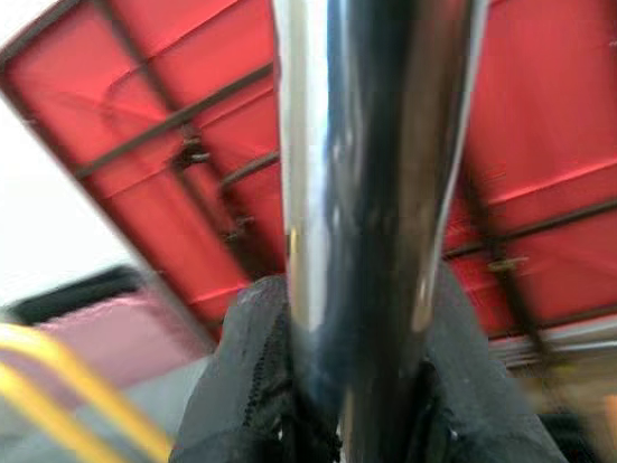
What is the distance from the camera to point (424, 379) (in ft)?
0.22

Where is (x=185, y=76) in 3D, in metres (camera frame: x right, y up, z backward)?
(-0.196, 0.246, -0.706)

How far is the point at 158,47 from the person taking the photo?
68.5cm

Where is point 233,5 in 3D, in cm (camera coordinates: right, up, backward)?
(-10.7, 32.5, -63.4)

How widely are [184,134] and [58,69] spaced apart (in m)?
0.23

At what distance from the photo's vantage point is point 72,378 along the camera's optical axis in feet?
2.48

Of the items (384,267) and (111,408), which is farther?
(111,408)

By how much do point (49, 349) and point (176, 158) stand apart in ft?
1.22

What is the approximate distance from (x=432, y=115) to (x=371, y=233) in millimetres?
17

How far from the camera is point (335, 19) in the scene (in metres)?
0.06

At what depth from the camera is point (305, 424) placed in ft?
0.22

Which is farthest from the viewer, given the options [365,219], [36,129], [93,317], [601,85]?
[93,317]

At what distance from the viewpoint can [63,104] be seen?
76.7cm

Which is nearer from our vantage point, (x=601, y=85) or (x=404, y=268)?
(x=404, y=268)

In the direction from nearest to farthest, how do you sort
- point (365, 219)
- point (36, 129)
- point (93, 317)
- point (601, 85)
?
point (365, 219) → point (601, 85) → point (36, 129) → point (93, 317)

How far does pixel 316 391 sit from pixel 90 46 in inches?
31.18

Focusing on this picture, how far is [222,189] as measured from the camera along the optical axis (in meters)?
0.78

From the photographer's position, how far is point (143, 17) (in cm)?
66.2

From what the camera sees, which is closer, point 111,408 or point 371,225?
point 371,225

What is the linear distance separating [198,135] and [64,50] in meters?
0.25

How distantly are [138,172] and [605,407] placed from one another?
38.13 inches

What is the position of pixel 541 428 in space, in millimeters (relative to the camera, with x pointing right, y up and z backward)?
(31, -26, -63)

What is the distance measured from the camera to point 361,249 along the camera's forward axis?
0.206 feet
